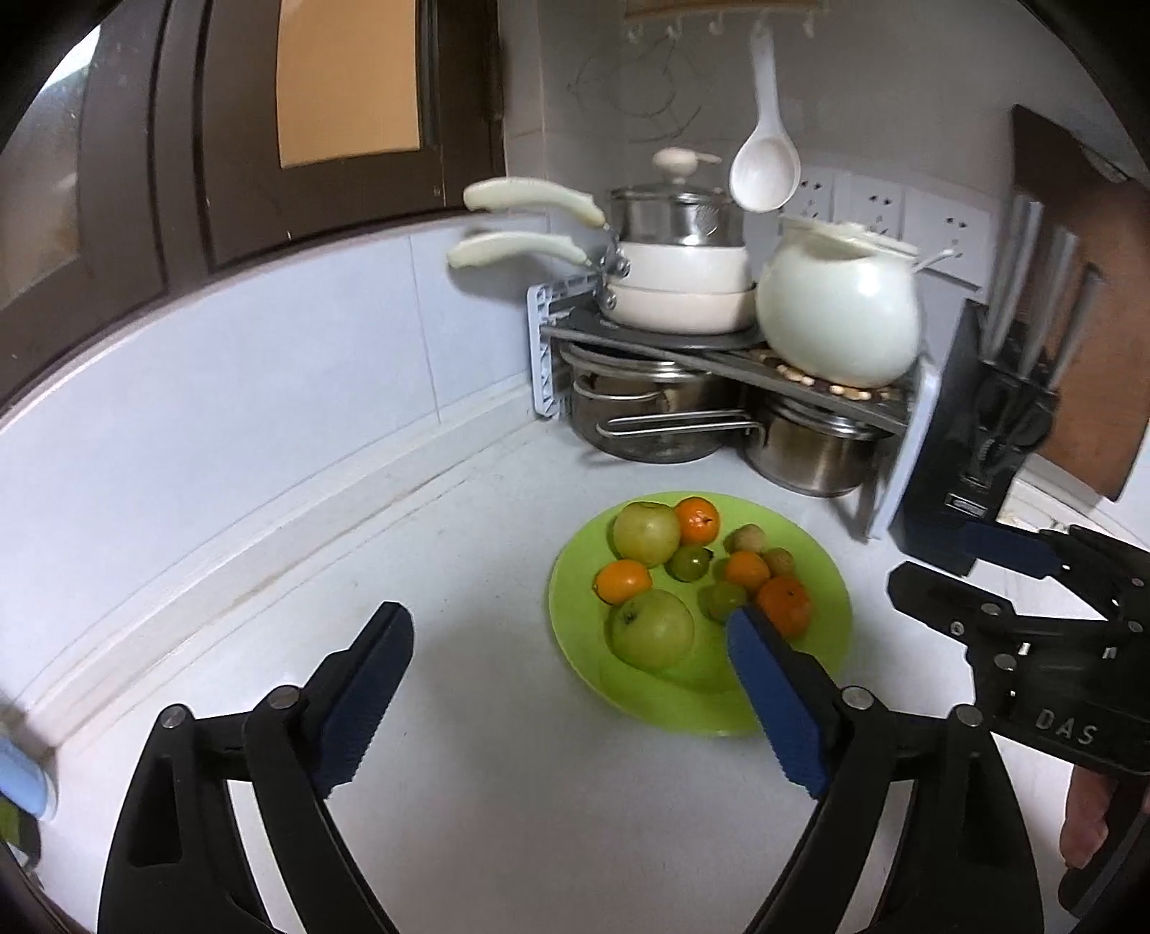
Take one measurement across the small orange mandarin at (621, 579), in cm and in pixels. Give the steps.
True span ≈ 3.9 cm
Edge pixels: (596, 593), (645, 567)
Span in the image = √((645 - 596)² + (593 - 567)²) = 55 px
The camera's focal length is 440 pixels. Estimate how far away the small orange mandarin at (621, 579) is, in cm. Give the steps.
Depth = focal length · true span / span in the image = 440 · 3.9 / 55 = 31.2 cm
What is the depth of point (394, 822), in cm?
18.2
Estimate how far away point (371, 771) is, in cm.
20.8
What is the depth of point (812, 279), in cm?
27.0
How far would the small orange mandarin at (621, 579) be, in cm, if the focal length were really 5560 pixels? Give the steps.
Depth = focal length · true span / span in the image = 5560 · 3.9 / 55 = 394.3 cm
